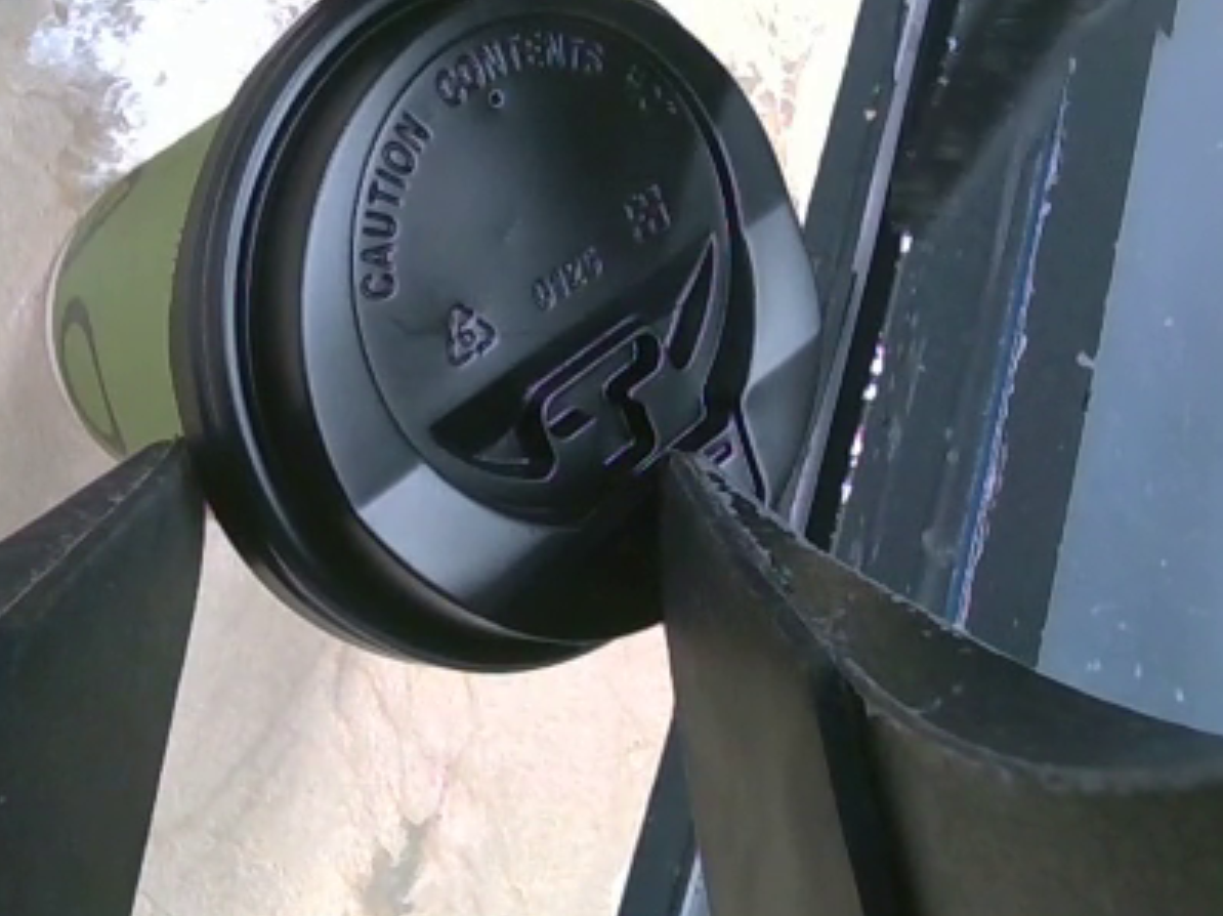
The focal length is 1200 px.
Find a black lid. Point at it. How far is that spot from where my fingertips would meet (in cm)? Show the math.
Where the fingertips would meet: pixel (426, 481), depth ≈ 14.8 cm
Black lid: pixel (496, 265), depth ≈ 13.8 cm
Ahead = object depth − fingertip depth = 13.8 − 14.8 = -1.0 cm
Right of the fingertips ≈ 0.9 cm
Down from the fingertips ≈ -2.6 cm
Straight-line distance = √(ahead² + right² + down²) = √((-1.0)² + 0.9² + (-2.6)²) = 2.9 cm
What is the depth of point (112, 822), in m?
0.112
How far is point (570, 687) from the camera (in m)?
0.292
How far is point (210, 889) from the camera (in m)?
0.236
